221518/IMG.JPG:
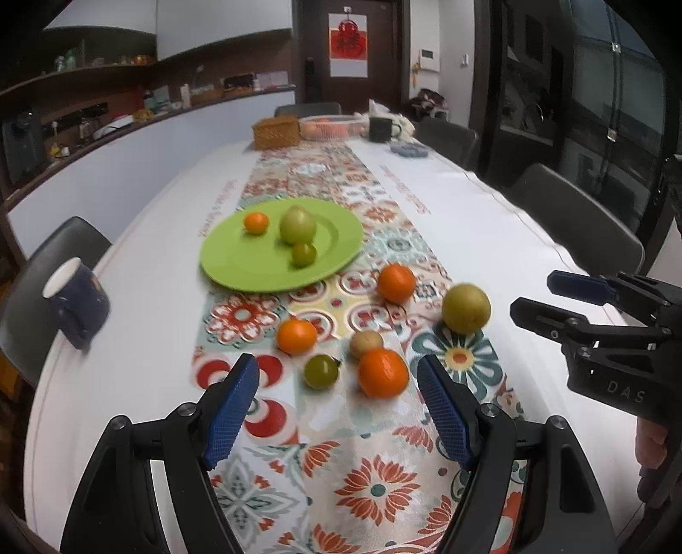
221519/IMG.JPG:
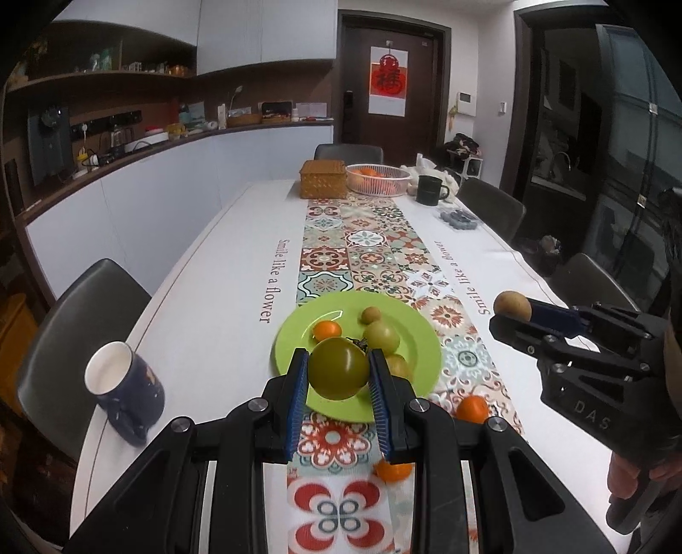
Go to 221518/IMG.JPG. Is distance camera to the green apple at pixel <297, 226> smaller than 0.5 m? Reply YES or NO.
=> YES.
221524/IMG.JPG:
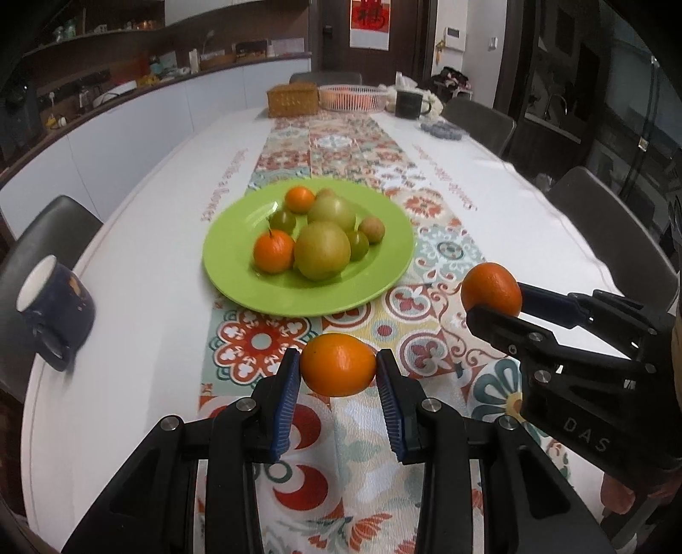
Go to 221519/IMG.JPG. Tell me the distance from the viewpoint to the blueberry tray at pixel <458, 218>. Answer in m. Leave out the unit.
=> 0.702
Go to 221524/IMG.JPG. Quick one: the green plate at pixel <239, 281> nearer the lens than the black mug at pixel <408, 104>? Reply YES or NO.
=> YES.
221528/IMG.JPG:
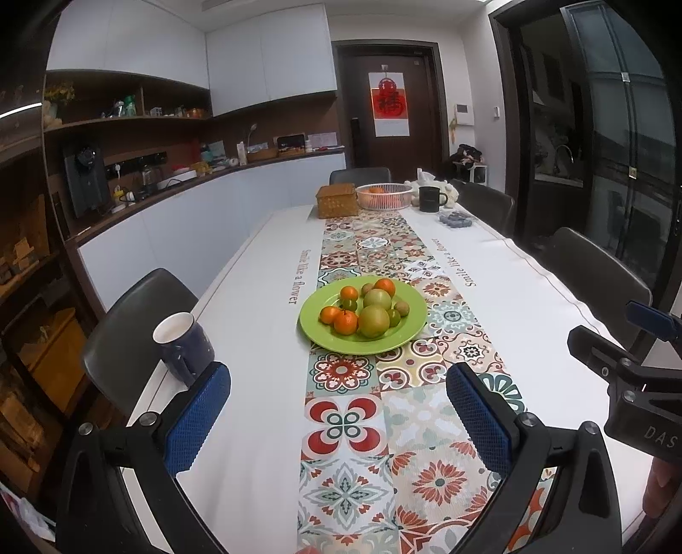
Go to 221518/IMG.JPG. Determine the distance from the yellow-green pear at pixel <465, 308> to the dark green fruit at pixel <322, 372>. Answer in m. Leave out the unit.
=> 0.133
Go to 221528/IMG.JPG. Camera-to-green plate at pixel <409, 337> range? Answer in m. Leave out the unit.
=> 0.371
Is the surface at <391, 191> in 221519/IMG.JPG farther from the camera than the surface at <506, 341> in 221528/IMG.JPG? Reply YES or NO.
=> YES.
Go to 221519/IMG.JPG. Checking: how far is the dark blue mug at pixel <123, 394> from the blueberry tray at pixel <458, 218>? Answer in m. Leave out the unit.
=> 0.840
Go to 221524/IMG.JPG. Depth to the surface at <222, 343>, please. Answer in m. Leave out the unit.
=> 0.196
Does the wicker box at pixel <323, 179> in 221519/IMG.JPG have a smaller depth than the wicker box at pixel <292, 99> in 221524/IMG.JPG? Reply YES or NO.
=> NO.
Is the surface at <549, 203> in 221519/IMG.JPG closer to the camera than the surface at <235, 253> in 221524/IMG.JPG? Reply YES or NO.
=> NO.
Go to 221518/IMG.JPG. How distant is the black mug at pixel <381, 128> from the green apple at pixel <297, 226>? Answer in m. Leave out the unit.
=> 0.699
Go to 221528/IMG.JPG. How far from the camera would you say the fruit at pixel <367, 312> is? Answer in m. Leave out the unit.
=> 0.390
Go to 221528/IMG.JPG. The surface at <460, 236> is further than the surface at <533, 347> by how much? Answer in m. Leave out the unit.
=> 0.402
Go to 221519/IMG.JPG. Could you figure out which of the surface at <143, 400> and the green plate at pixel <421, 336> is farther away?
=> green plate at pixel <421, 336>
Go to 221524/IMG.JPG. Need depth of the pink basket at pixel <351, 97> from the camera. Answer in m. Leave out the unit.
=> 0.677
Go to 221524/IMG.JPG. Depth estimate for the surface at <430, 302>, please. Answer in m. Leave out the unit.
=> 0.226
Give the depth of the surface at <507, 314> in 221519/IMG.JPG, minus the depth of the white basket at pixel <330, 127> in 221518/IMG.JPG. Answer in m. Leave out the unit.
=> -0.671
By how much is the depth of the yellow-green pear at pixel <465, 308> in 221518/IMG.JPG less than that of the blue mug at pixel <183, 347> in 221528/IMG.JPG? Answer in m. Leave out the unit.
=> 0.120
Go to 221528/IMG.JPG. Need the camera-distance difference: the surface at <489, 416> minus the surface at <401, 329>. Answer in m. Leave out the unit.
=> -0.332
